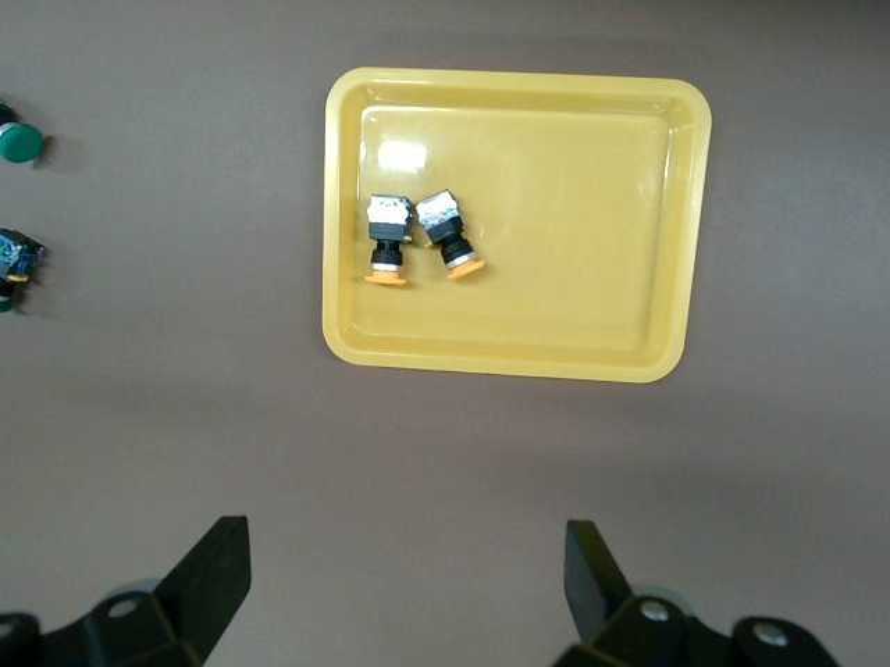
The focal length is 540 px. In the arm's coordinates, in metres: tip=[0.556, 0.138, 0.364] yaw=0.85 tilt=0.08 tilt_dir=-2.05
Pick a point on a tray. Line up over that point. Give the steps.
Tray: at (556, 307)
Where the gripper would land: (462, 346)
Error right in the image ~ 0.092 m
Error up in the image ~ 0.037 m
Image right, in the arm's axes = (cos(yaw), sin(yaw)) = (cos(0.85), sin(0.85)) = (0.660, 0.751)
Image up, in the arm's axes = (-sin(yaw), cos(yaw)) = (-0.751, 0.660)
Move = error right * image right + error up * image up = 0.092 * (0.660, 0.751) + 0.037 * (-0.751, 0.660) = (0.033, 0.094) m
New position = tip + move = (0.556, 0.138) + (0.033, 0.094) = (0.589, 0.232) m
Distance to move = sqrt(0.033**2 + 0.094**2) = 0.100 m
Lined up already (within 0.02 m)? 0.100 >= 0.02, so no
